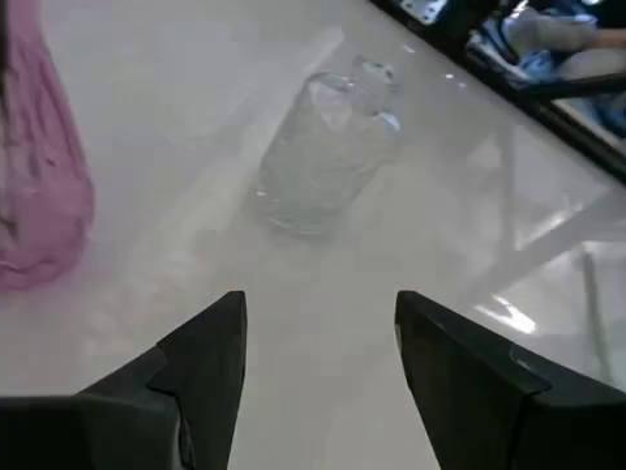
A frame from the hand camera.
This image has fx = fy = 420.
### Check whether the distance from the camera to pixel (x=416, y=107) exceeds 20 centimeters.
yes

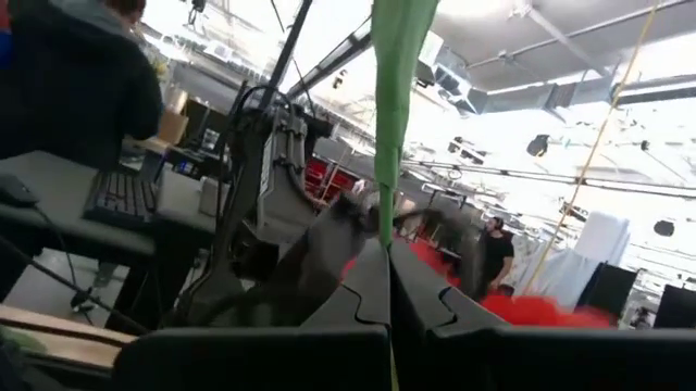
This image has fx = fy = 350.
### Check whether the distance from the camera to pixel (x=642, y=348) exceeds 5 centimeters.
no

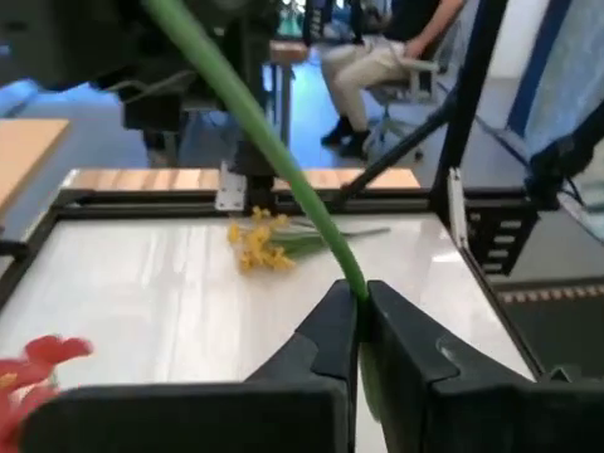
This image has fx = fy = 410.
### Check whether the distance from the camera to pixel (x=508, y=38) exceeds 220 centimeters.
yes

